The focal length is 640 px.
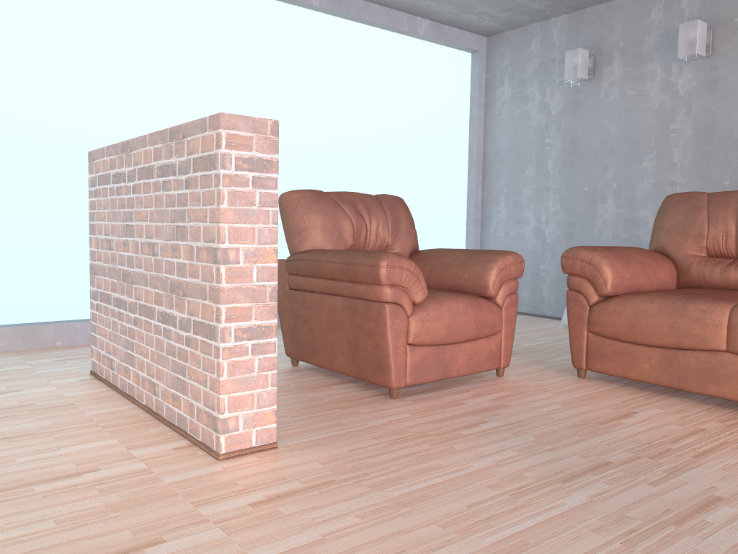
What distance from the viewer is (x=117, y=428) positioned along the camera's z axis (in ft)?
7.44

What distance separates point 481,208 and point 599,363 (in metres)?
3.02

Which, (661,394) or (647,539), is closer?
(647,539)

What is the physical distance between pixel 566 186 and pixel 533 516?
3983 mm

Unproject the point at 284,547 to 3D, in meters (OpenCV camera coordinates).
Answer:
(-0.19, 0.61, 1.45)

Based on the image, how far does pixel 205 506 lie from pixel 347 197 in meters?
2.06

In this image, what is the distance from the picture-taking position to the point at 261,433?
6.75ft

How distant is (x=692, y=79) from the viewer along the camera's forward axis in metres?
4.38

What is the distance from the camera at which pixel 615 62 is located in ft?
15.8

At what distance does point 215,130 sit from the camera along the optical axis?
192 cm

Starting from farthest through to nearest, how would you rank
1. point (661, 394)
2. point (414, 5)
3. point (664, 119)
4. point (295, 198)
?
point (414, 5) → point (664, 119) → point (295, 198) → point (661, 394)

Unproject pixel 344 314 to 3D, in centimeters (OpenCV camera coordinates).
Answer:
(-11, 17, 285)

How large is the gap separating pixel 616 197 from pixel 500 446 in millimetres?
3277

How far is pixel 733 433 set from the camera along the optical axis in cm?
233

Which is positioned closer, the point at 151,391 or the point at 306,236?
the point at 151,391

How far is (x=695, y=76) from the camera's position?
4362mm

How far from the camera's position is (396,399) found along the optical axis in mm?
2721

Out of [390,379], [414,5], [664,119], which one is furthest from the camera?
[414,5]

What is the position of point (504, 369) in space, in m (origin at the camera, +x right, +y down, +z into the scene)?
(0.67, 0.46, 3.17)

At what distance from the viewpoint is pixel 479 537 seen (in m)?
1.51

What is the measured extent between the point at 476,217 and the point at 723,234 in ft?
9.02

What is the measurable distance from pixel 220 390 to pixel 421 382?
3.57ft

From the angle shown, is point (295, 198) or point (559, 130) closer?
point (295, 198)
